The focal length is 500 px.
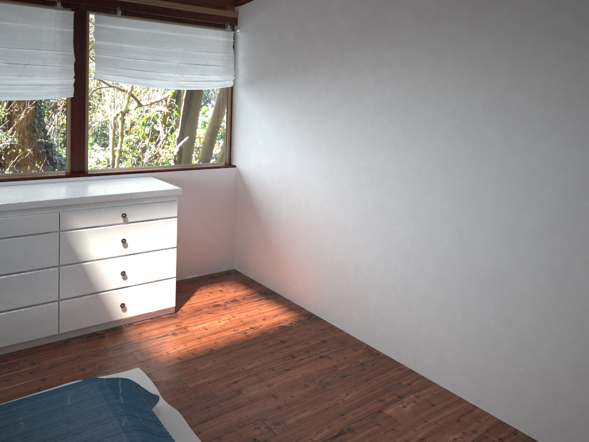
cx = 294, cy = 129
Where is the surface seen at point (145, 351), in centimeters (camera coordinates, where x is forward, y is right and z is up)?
(296, -88, -131)

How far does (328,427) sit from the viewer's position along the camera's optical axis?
233 centimetres

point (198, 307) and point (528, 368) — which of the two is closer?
point (528, 368)

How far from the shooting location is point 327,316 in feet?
11.3

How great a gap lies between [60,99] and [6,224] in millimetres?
1086

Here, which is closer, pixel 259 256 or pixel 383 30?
pixel 383 30

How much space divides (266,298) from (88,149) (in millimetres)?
1739

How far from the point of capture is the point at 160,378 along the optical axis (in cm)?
269

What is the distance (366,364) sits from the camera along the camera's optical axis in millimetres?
2909

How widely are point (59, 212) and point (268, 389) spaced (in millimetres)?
1579

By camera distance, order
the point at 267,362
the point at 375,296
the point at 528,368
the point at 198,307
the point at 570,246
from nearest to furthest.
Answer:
the point at 570,246
the point at 528,368
the point at 267,362
the point at 375,296
the point at 198,307

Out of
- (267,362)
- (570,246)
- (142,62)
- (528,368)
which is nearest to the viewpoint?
(570,246)

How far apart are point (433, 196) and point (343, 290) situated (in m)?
1.01

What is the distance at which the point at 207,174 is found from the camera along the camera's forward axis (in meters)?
4.22

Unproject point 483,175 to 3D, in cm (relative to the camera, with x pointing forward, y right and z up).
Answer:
(250, 94, -23)

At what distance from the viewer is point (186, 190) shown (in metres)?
4.11

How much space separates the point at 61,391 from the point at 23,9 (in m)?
2.44

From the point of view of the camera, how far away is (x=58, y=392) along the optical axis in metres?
2.03

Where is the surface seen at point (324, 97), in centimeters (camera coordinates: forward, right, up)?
(346, 21, 22)

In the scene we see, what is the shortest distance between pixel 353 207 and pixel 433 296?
29.3 inches

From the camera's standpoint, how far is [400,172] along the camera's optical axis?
9.61 feet

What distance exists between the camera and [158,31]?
154 inches

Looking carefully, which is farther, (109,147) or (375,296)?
(109,147)
